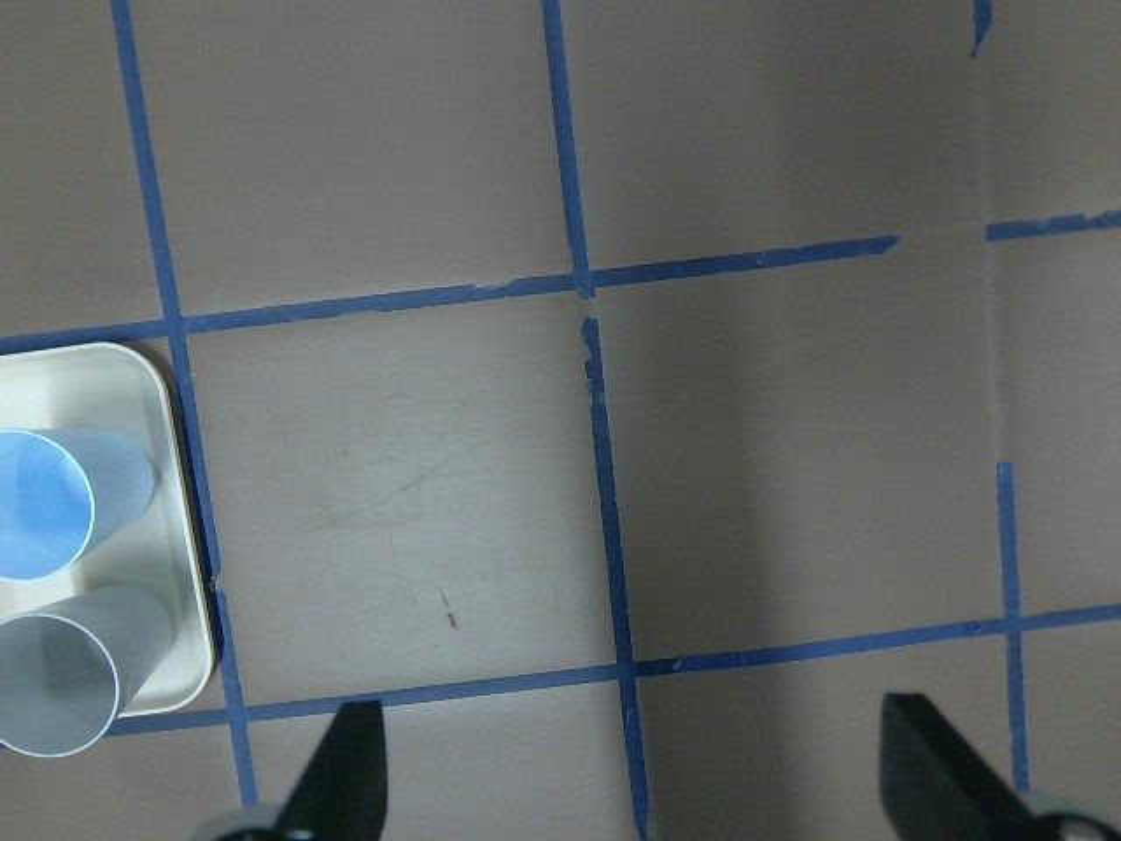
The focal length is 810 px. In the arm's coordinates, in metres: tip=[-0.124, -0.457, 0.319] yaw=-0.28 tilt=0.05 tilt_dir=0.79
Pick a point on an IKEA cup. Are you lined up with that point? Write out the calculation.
IKEA cup: at (44, 477)
Where the gripper would land: (577, 482)
Gap right in the image ≈ -0.300 m
Gap up in the image ≈ 0.013 m
Image right, in the arm's axes = (cos(yaw), sin(yaw)) = (cos(-0.28), sin(-0.28)) = (0.961, -0.276)
Image up, in the arm's axes = (-sin(yaw), cos(yaw)) = (0.276, 0.961)
Move = gap right × image right + gap up × image up = -0.300 × (0.961, -0.276) + 0.013 × (0.276, 0.961) = (-0.285, 0.095) m
Goal = tip + move = (-0.124, -0.457) + (-0.285, 0.095) = (-0.409, -0.362) m
Distance to move = √((-0.285)² + 0.095²) = 0.300 m
Lined up (within 0.02 m)? 0.300 ≥ 0.02, so no
